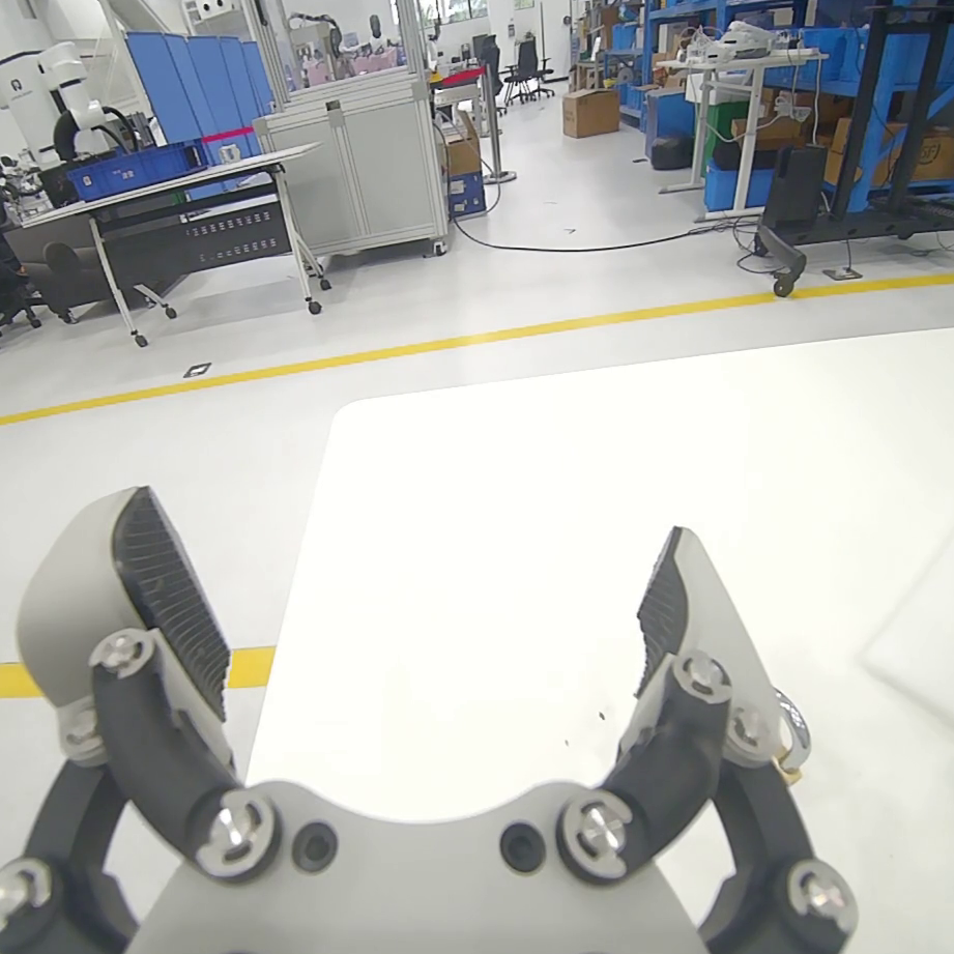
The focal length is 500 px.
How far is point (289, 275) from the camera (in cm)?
307.2
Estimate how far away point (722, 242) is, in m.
2.31
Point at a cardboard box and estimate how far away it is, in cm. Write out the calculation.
Location: (587, 112)
Edges: (562, 115), (618, 111)
Apparent size = sqrt((618 - 562)**2 + (115 - 111)**2) = 56 px
Real size ~ 54.7 cm
Depth = focal length * real size / apparent size = 500 * 54.7 / 56 = 488.4 cm
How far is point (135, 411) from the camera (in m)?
2.14
